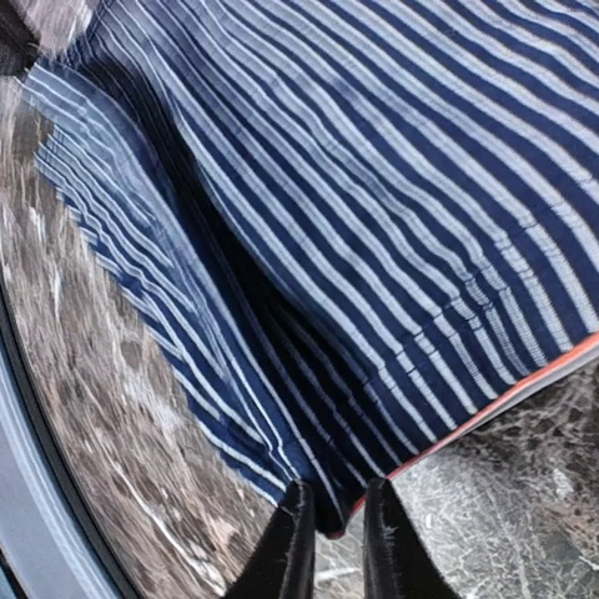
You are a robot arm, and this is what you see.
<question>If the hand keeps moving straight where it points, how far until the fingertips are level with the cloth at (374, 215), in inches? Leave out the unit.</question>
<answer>1.7</answer>
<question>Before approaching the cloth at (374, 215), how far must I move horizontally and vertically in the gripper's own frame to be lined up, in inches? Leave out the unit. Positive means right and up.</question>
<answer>[0.4, 2.4]</answer>
